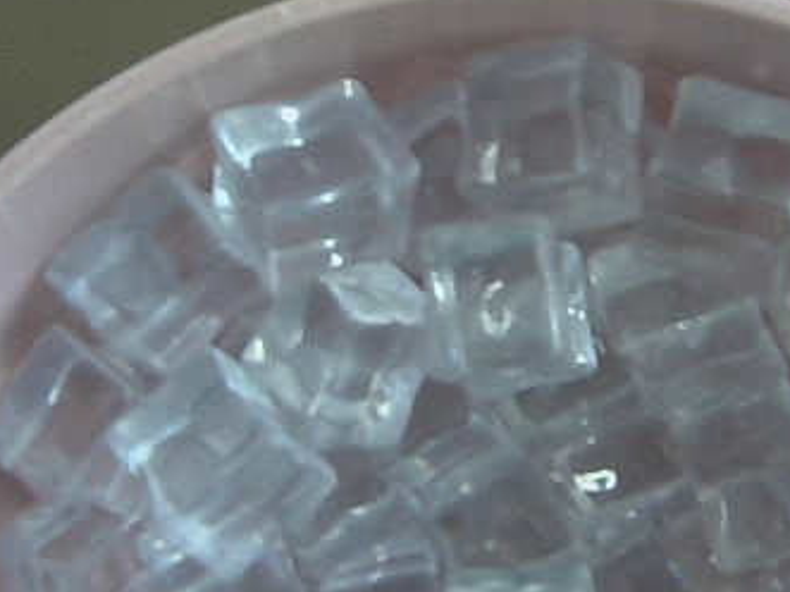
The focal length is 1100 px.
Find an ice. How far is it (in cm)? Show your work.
Pixel: (316, 175)
Opposite edges: (217, 210), (413, 157)
Apparent span = √((413 - 217)² + (210 - 157)²) = 203 px
Real span ≈ 3.0 cm
Distance = focal length · real span / apparent span = 1100 · 3.0 / 203 = 16.3 cm
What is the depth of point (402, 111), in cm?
16.7
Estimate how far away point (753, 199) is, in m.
0.171
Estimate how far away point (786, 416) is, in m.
0.177
